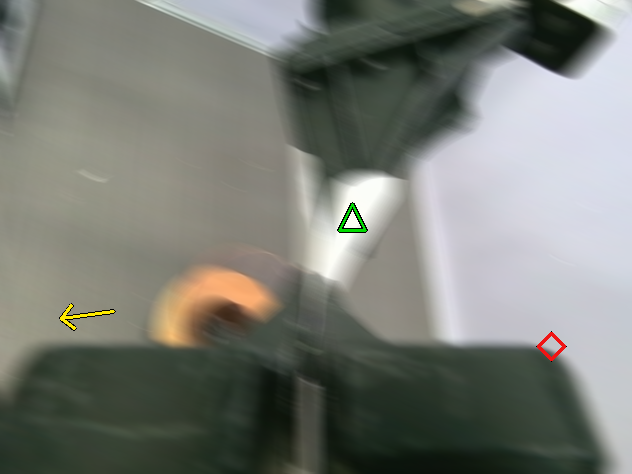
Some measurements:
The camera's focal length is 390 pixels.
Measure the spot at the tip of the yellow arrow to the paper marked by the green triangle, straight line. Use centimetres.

~40.0 centimetres

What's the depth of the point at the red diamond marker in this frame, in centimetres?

~59.5 centimetres

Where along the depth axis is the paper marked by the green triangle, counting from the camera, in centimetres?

~16.3 centimetres

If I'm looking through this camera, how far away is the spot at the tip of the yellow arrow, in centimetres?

~41.7 centimetres

